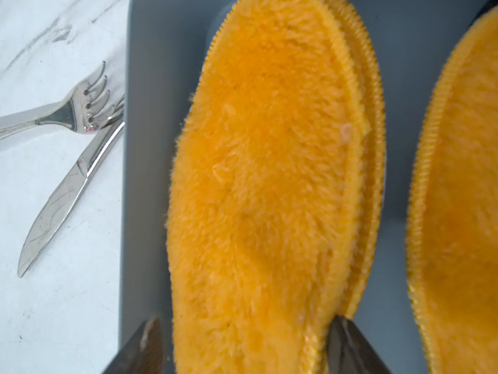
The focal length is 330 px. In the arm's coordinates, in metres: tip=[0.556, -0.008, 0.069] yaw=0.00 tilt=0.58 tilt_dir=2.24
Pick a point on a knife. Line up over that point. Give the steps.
Knife: at (62, 201)
Where the gripper would land: (256, 325)
Gap right in the picture ~ -0.141 m
Gap up in the picture ~ 0.019 m
Picture right, in the arm's axes = (cos(yaw), sin(yaw)) = (cos(0.00), sin(0.00)) = (1.000, 0.000)
Picture up, in the arm's axes = (-sin(yaw), cos(yaw)) = (0.000, 1.000)
Move = gap right * picture right + gap up * picture up = -0.141 * (1.000, 0.000) + 0.019 * (0.000, 1.000) = (-0.141, 0.019) m
Target = tip + move = (0.556, -0.008) + (-0.141, 0.019) = (0.415, 0.011) m
Length of the move = sqrt((-0.141)**2 + 0.019**2) = 0.142 m
Lined up before moving (within 0.02 m)? 0.142 >= 0.02, so no
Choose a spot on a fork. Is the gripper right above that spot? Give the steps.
Fork: at (65, 115)
Where the gripper would land: (256, 325)
Gap right in the picture ~ -0.134 m
Gap up in the picture ~ 0.066 m
Picture right, in the arm's axes = (cos(yaw), sin(yaw)) = (cos(0.00), sin(0.00)) = (1.000, 0.000)
Picture up, in the arm's axes = (-sin(yaw), cos(yaw)) = (0.000, 1.000)
Move = gap right * picture right + gap up * picture up = -0.134 * (1.000, 0.000) + 0.066 * (0.000, 1.000) = (-0.134, 0.066) m
Target = tip + move = (0.556, -0.008) + (-0.134, 0.066) = (0.422, 0.058) m
Length of the move = sqrt((-0.134)**2 + 0.066**2) = 0.149 m
Lined up (within 0.02 m)? 0.149 >= 0.02, so no
